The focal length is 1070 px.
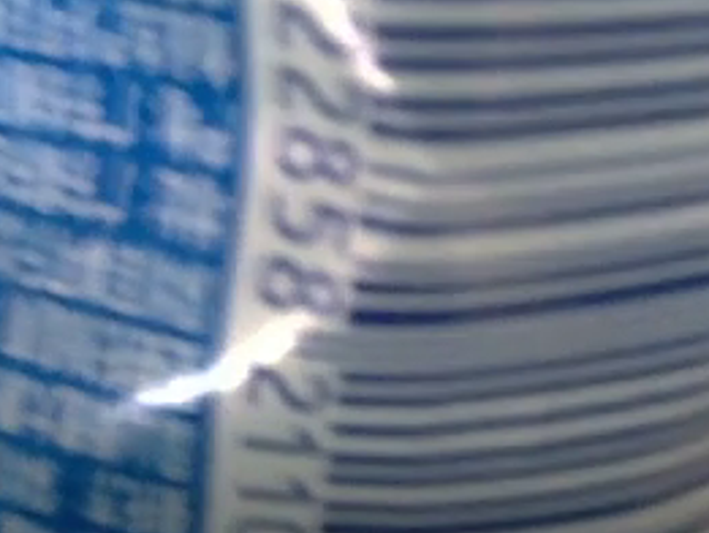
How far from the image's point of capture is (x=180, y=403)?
3.6 cm

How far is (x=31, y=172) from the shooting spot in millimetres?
34

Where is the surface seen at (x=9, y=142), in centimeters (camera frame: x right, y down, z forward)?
(-1.1, -0.4, 3.4)

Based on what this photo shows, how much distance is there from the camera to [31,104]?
34mm

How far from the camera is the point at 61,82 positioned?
0.033m

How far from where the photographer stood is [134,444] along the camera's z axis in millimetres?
37

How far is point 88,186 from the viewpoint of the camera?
3.4 cm

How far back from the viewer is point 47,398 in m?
0.037

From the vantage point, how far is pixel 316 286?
3.6 centimetres

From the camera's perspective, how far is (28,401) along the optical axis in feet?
0.120
